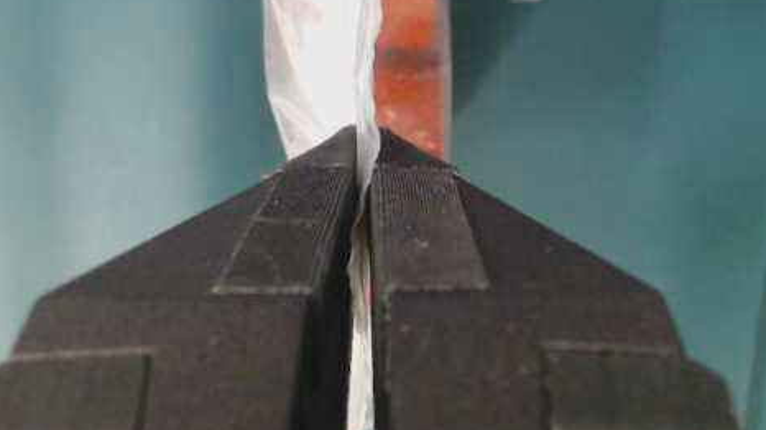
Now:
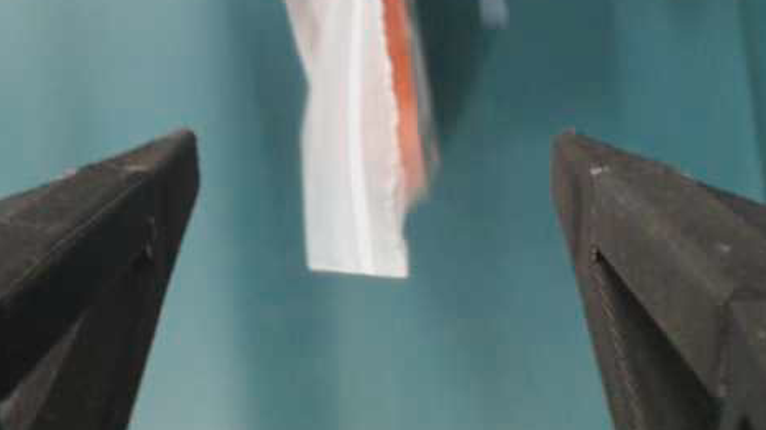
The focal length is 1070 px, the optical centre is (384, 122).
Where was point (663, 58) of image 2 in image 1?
[697, 65]
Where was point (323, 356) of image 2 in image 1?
hidden
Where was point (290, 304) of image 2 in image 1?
hidden
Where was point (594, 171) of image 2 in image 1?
on the gripper
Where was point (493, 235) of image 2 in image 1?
hidden
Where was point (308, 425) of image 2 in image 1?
hidden
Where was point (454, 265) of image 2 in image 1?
hidden
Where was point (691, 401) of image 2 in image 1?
on the gripper
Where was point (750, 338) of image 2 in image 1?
on the gripper
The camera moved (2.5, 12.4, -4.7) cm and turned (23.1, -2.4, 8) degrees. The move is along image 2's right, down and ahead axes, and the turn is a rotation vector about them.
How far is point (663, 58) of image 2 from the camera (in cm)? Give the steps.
Match in image 1: (697, 65)
Lens distortion: small
Corrected for the turn = (697, 65) rotated by (-23.1, 2.4, -8) degrees = (785, 462)
Disparity in y = 462 − 58 = 404 px
Pixels from centre = 462 − 122 = 340 px
Depth = (focal length × move down − pixels from centre × move ahead) ÷ disparity = (1070 × 12.4 − 340 × (-4.7)) ÷ 404 = (13268 − (-1598)) ÷ 404 = 14866 ÷ 404 = 36.8 cm
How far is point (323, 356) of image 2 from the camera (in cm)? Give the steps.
Match in image 1: hidden, so can't triangulate
Depth ≈ 37.1 cm
